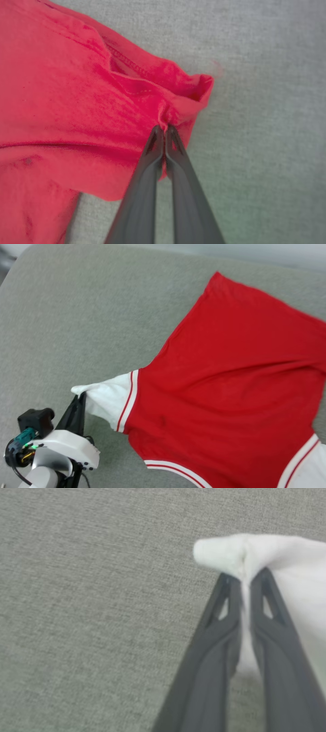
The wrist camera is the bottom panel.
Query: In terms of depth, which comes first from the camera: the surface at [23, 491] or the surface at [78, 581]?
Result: surface at [78, 581]
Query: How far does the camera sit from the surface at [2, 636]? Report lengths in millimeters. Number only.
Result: 174
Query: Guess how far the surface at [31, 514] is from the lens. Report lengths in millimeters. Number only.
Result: 209
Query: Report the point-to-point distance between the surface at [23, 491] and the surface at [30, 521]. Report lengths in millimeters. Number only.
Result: 28
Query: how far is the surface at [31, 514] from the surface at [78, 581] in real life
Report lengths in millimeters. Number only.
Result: 59
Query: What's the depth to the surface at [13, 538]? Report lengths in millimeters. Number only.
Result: 202
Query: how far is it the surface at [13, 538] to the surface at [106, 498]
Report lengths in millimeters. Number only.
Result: 53
